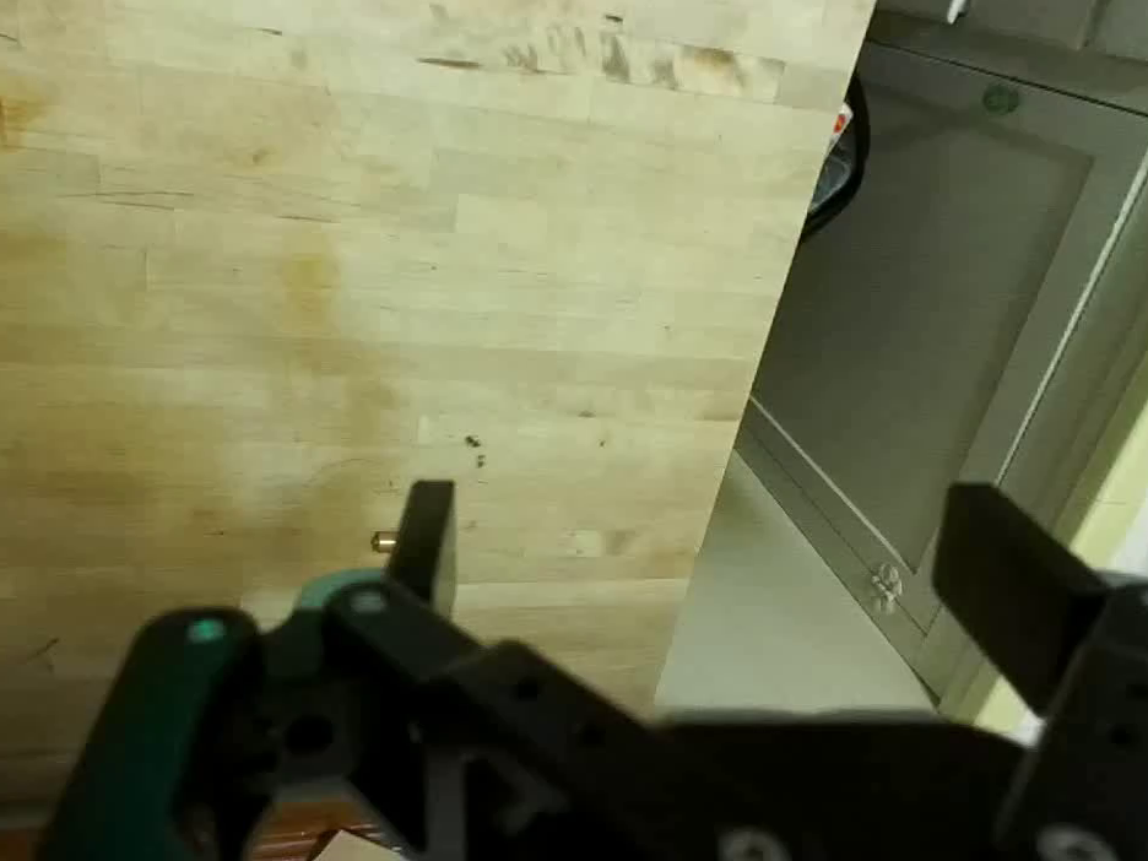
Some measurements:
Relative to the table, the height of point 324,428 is 0 millimeters.
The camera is 487 millimeters above the table.
